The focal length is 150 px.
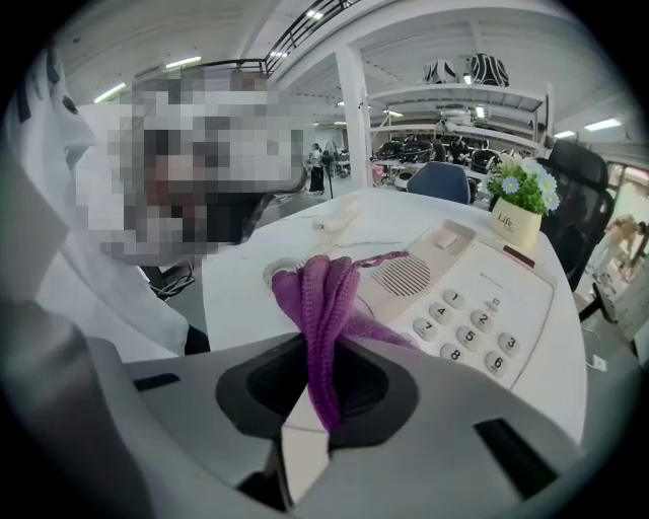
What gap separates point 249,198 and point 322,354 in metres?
0.131

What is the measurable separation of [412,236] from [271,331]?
0.955 feet

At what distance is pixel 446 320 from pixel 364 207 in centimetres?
40.4

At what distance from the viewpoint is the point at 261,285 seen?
228 mm

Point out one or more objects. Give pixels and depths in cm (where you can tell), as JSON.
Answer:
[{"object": "desk phone", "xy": [487, 303]}, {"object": "small flower pot", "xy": [516, 213]}, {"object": "white table", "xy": [254, 263], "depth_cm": 28.4}, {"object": "purple cloth", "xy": [322, 294], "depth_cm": 9.9}]

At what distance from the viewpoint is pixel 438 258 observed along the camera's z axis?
0.446ft

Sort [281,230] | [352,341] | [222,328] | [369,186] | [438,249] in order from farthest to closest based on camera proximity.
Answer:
[369,186], [281,230], [222,328], [438,249], [352,341]

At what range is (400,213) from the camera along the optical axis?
37.4cm

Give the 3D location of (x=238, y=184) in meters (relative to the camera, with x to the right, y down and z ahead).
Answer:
(-0.062, -0.053, 0.098)

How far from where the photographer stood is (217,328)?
166 mm

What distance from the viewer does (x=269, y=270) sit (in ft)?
0.778

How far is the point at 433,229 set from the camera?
0.168 metres

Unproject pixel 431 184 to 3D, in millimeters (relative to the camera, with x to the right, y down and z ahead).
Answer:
(739, -494, 859)

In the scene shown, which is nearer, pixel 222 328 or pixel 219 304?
pixel 222 328

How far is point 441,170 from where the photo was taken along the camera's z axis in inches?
31.28

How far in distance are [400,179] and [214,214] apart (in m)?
2.079

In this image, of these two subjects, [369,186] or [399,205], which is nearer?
[399,205]

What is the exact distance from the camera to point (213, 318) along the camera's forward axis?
0.180 m
